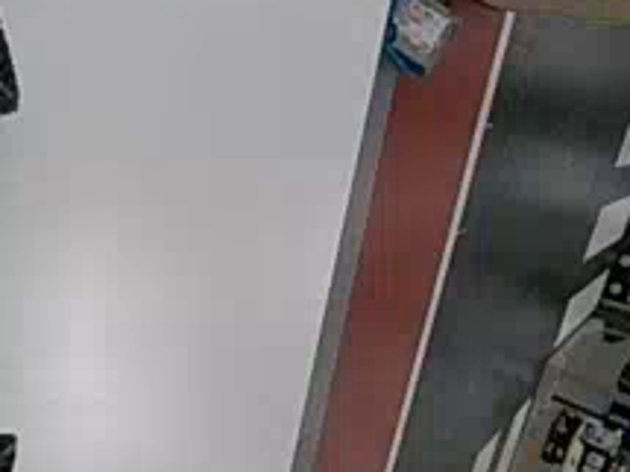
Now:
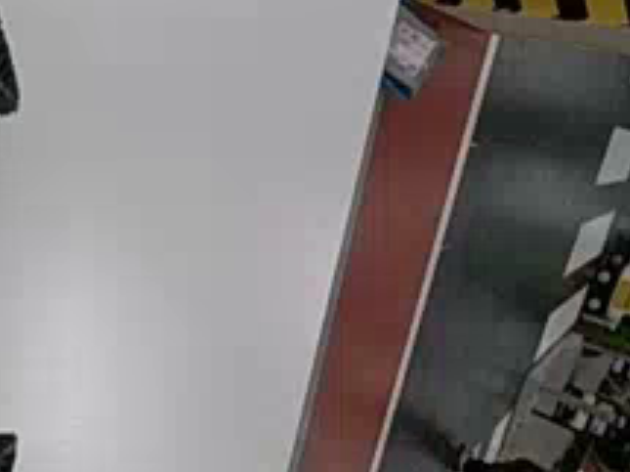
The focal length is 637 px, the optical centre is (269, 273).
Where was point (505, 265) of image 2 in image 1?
[523, 249]
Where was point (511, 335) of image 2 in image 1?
[529, 322]
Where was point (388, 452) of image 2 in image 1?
[406, 441]
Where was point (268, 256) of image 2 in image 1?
[264, 218]
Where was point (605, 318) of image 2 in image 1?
[626, 303]
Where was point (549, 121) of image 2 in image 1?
[567, 102]
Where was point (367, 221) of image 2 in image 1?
[381, 205]
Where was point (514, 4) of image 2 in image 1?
out of view
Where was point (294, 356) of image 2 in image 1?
[296, 326]
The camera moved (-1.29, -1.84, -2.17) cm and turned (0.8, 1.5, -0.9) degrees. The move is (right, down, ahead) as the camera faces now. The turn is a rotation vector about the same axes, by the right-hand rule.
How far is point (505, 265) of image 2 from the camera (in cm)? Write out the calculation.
Match in image 1: (523, 249)
Lens distortion: small
Without the rotation = (523, 249) rotated by (-0.8, -1.5, 0.9) degrees = (504, 262)
Shift in y = 262 - 265 = -3 px, too small to triangulate
Depth ≈ 419.9 cm
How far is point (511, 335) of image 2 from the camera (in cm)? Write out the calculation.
Match in image 1: (529, 322)
Lens distortion: small
Without the rotation = (529, 322) rotated by (-0.8, -1.5, 0.9) degrees = (509, 334)
Shift in x = 509 - 511 = -2 px, too small to triangulate
Depth ≈ 510.7 cm
